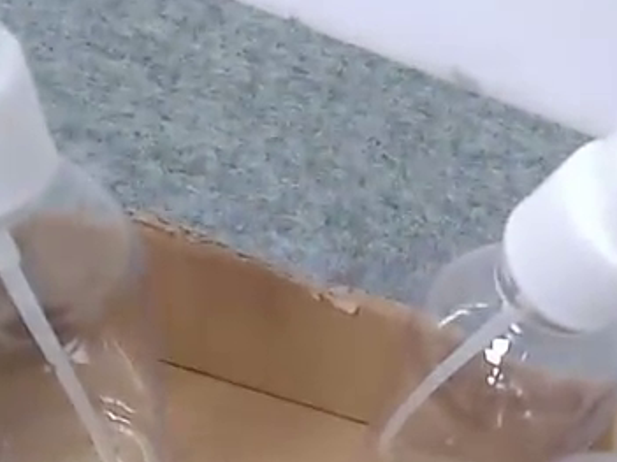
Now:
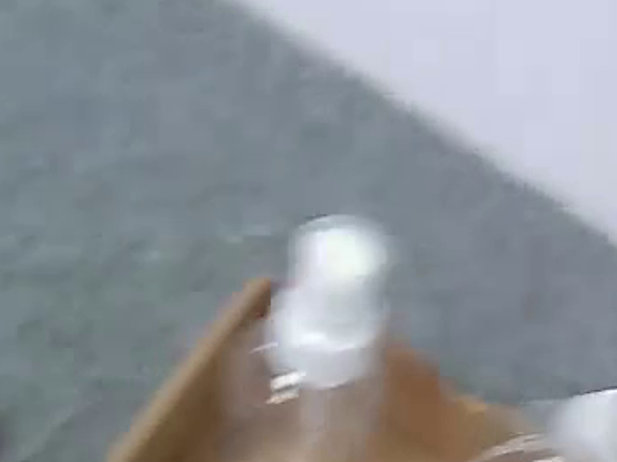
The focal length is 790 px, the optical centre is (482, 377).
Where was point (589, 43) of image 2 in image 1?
out of view
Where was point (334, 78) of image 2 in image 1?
[226, 18]
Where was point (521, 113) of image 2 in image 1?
[453, 7]
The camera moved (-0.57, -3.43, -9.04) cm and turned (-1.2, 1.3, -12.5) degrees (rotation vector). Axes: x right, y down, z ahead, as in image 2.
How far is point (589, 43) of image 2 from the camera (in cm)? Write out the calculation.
Same point in image 1: out of view, so can't triangulate
Depth by eye ~ 45.3 cm
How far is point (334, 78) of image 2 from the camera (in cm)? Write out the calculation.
Same point in image 1: (226, 18)
Lens distortion: small
Corrected for the turn = (226, 18) rotated by (1.2, -1.3, 12.5) degrees = (291, -54)
Parallax in y = -54 - 78 = -132 px
Pixels from centre = -54 - 377 = -431 px
Depth = (focal length * move down - pixels from centre * move ahead) / parallax = (790 * (-3.43) - (-431) * (-9.04)) / (-132) = (-2709.7 - 3896.24) / (-132) = -6605.94 / (-132) = 50.0 cm
